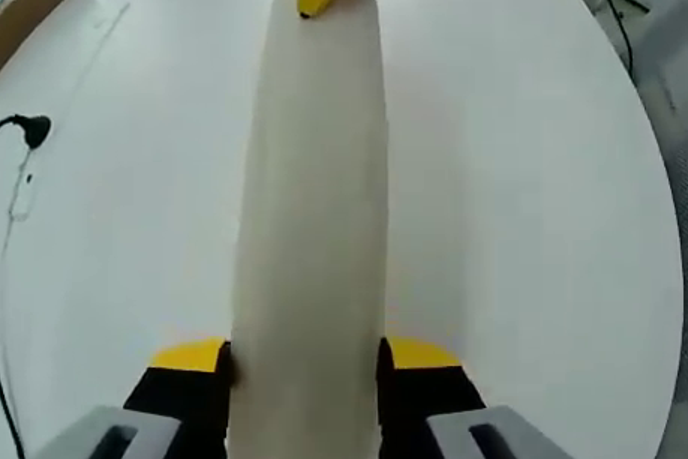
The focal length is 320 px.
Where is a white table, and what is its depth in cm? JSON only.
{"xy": [523, 207], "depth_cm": 15.3}
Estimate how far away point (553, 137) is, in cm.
16.5
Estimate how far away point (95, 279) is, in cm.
17.0
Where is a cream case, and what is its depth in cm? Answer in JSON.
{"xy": [309, 237], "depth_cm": 10.6}
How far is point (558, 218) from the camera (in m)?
0.147
